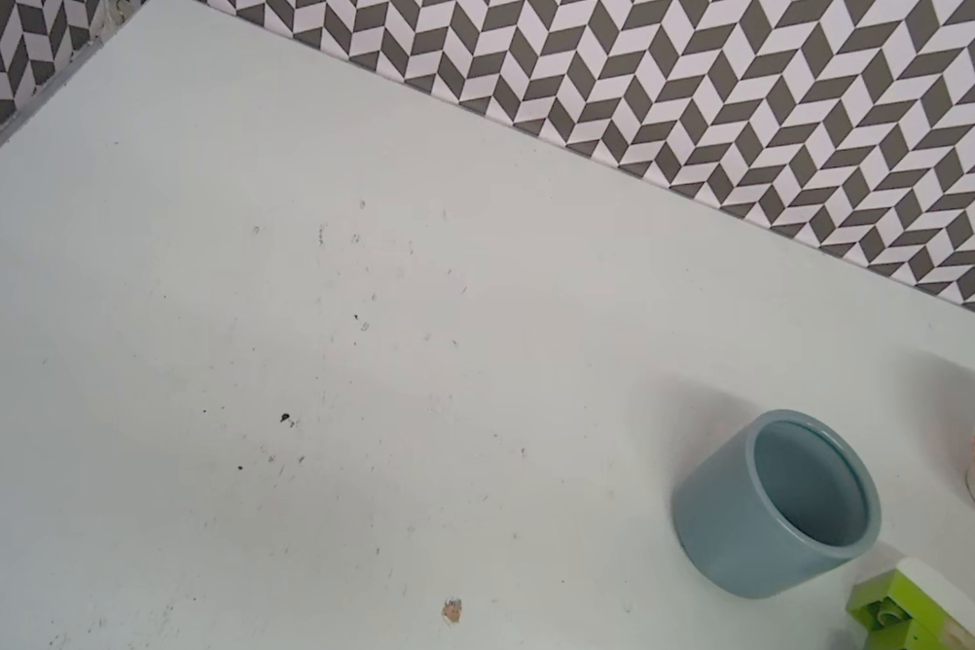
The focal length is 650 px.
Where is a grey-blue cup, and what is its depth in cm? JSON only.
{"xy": [745, 512], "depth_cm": 32.6}
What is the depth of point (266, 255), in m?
0.418
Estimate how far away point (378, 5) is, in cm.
52.8
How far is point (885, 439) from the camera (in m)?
0.471
